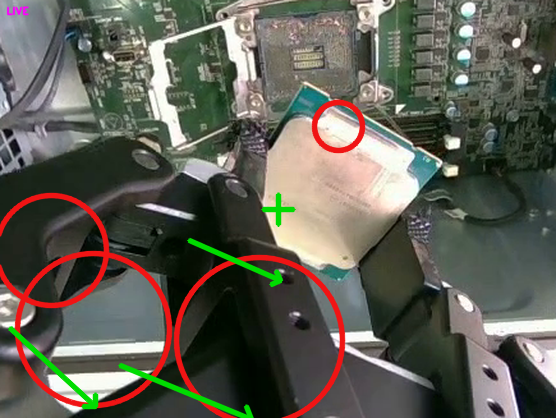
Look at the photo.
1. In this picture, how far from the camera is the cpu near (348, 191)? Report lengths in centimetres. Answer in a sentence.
The camera sees the cpu near (348, 191) at a depth of 14.2 cm.
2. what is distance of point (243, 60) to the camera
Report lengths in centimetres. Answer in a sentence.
In this image, the depth of point (243, 60) is roughly 30.7 cm.
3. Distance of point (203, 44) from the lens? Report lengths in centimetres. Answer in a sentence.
From the viewpoint of this photo, point (203, 44) is 31.0 cm away.
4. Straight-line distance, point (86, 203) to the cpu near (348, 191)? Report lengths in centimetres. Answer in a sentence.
The estimated distance from the cpu near (348, 191) to point (86, 203) is 7.7 cm.
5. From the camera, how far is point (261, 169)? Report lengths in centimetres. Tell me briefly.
Point (261, 169) is at a depth of 13.1 cm.
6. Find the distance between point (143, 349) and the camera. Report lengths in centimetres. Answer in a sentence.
The distance between the camera and point (143, 349) comes out to 23.9 cm.
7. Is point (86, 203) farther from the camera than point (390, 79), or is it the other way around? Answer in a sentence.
Ranking point (86, 203) and point (390, 79) by depth, the farther comes out as point (390, 79).
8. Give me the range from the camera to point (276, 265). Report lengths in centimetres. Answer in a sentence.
Seen from the camera, point (276, 265) lies at a depth of 8.8 cm.
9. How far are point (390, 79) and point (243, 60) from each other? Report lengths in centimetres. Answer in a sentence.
The direct distance between point (390, 79) and point (243, 60) works out to 9.1 cm.
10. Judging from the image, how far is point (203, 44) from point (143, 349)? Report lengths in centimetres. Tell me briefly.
The distance of point (203, 44) from point (143, 349) is about 18.1 cm.
